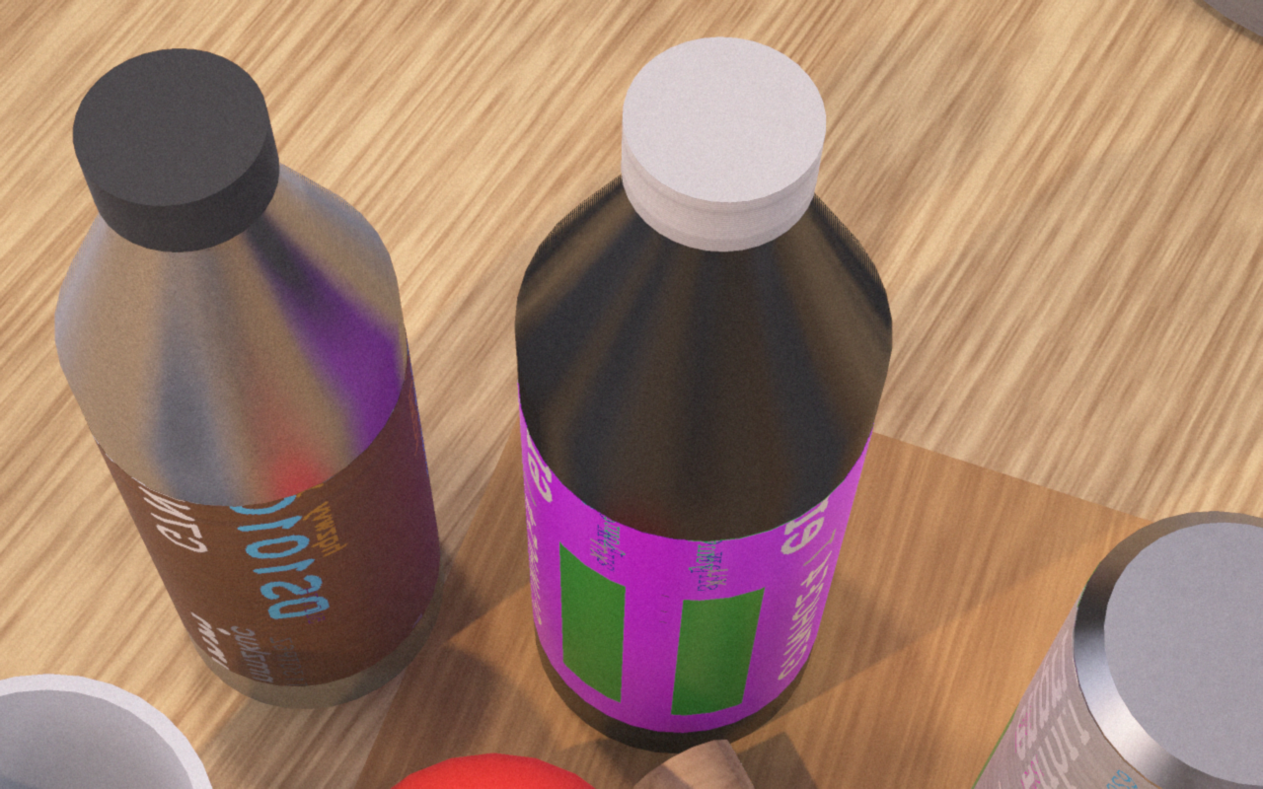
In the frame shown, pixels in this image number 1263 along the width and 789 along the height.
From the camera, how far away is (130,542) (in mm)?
469

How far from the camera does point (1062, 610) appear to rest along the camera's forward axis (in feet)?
1.524

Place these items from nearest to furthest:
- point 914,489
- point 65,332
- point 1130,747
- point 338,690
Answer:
1. point 1130,747
2. point 65,332
3. point 338,690
4. point 914,489

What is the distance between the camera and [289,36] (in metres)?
0.542

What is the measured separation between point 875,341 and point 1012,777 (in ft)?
0.301

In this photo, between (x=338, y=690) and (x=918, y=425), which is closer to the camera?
(x=338, y=690)

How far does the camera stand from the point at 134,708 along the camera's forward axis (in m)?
0.356

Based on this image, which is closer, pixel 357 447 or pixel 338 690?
pixel 357 447

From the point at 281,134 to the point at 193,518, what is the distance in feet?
0.620

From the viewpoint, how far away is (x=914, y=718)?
0.451 metres

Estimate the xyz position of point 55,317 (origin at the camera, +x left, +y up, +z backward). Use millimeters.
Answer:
(102, 14, -351)

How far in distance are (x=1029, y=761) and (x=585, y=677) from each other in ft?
0.349

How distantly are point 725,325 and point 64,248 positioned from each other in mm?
257

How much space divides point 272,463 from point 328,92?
21.2 centimetres

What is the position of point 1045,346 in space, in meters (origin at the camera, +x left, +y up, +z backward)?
(-0.104, 0.012, -0.499)

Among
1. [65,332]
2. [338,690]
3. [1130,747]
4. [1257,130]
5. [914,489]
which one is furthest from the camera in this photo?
[1257,130]

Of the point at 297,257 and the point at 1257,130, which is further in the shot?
the point at 1257,130

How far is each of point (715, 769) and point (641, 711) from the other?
0.79 inches

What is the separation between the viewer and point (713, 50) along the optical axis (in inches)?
11.68

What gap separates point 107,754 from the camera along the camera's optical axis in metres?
0.378

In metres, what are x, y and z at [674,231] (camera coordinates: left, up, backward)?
(-0.006, 0.024, -0.293)

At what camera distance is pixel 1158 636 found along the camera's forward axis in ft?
1.043

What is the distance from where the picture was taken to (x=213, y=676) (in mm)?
453
